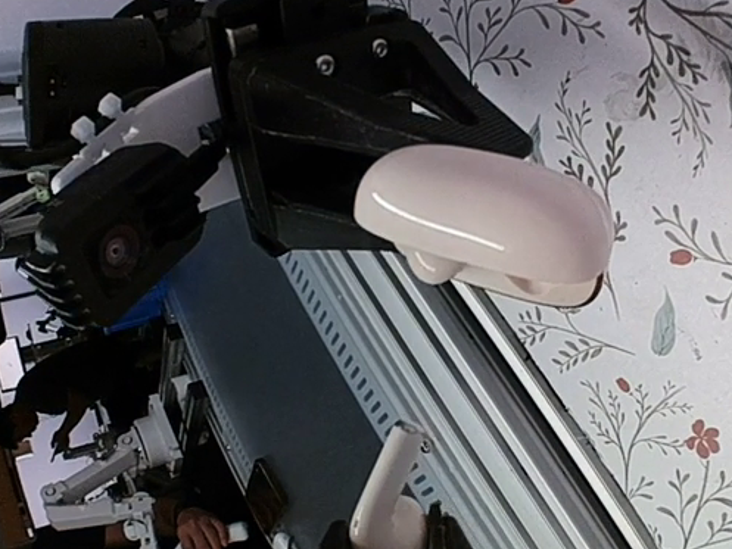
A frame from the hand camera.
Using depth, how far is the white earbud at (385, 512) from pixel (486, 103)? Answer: 4.1 inches.
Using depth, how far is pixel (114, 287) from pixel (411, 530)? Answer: 3.9 inches.
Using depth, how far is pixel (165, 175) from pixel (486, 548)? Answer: 12.5 inches.
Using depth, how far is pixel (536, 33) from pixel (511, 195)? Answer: 7.2 inches.
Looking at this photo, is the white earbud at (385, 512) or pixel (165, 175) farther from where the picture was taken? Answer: Pixel (165, 175).
